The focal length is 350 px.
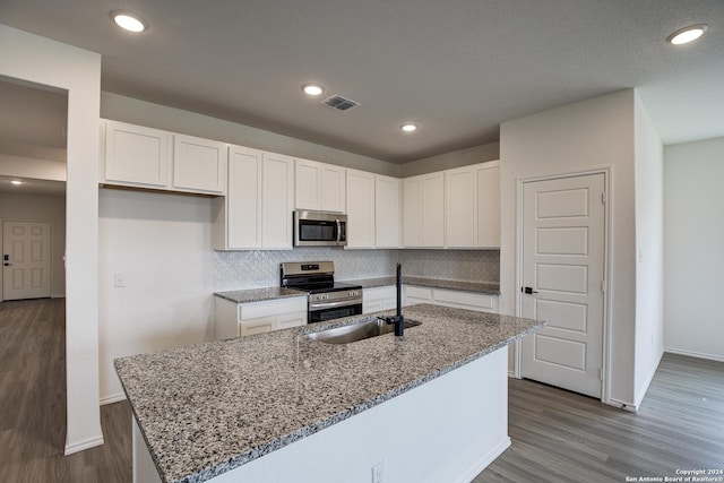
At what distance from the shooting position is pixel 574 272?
321 centimetres

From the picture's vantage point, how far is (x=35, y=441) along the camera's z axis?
2449 mm

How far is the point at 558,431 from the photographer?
2.55 m

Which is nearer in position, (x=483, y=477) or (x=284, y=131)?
(x=483, y=477)

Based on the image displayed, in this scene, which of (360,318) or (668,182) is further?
(668,182)

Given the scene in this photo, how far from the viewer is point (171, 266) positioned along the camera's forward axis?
335 centimetres

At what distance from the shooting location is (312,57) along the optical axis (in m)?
2.42

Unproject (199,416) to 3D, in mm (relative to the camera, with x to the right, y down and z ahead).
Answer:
(-478, 516, 1017)

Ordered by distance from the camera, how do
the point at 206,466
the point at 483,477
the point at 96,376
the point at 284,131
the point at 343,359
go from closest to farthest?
1. the point at 206,466
2. the point at 343,359
3. the point at 483,477
4. the point at 96,376
5. the point at 284,131

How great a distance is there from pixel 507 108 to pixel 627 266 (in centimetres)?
175

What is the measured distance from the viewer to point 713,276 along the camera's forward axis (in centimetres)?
418

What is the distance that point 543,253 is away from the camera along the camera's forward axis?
11.2 ft

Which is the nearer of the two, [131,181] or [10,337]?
[131,181]

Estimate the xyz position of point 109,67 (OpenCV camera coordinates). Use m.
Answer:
(-1.88, -1.30, 2.57)

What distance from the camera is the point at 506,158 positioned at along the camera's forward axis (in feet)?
12.0

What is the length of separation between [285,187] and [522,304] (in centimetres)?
278

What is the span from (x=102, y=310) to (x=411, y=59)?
326 cm

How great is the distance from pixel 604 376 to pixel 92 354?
13.3 ft

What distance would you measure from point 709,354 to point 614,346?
96.1 inches

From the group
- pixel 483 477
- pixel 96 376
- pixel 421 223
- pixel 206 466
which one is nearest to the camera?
pixel 206 466

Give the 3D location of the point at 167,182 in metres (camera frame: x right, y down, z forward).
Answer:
(-1.68, -0.51, 3.00)

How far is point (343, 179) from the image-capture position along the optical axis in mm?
4332

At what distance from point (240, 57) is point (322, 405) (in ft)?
7.74
